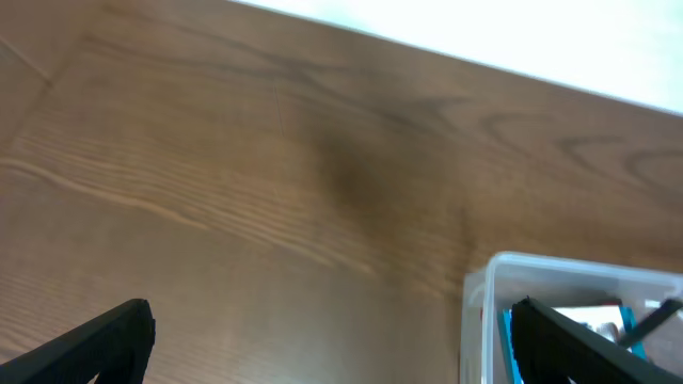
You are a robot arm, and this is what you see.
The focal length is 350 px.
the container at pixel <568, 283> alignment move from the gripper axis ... Right 26 centimetres, then down 19 centimetres
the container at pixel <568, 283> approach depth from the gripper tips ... 24 centimetres
